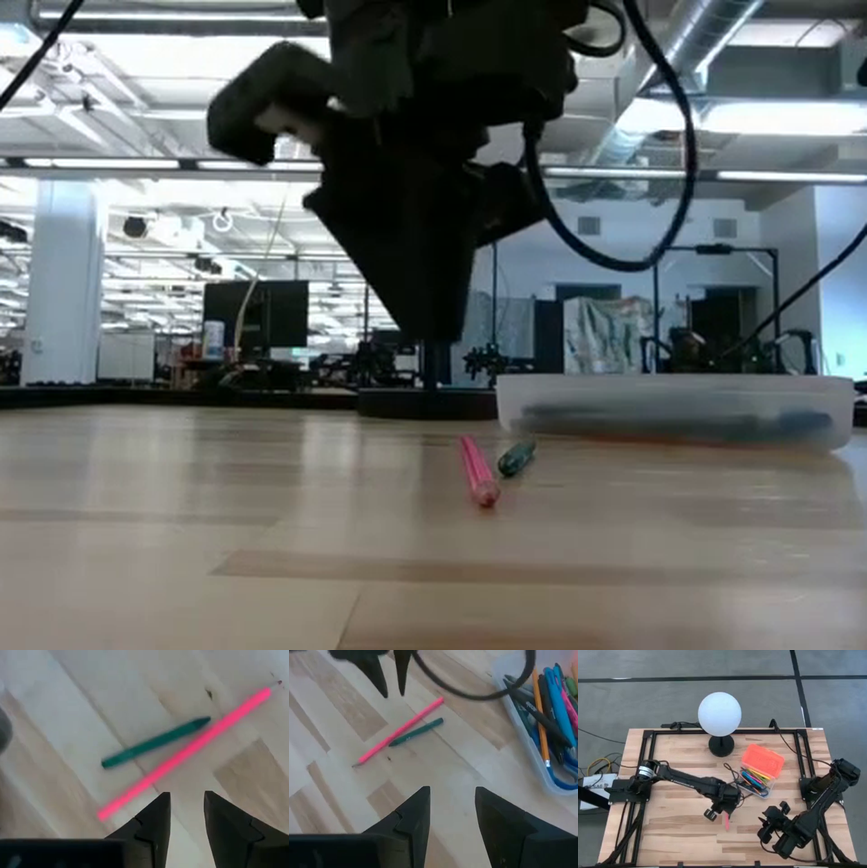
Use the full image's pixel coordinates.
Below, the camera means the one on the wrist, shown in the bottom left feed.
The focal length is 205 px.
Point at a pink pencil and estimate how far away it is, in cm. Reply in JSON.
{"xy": [186, 751], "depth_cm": 16.0}
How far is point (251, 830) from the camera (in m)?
0.064
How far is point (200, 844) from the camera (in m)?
0.169
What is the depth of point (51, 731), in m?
0.159
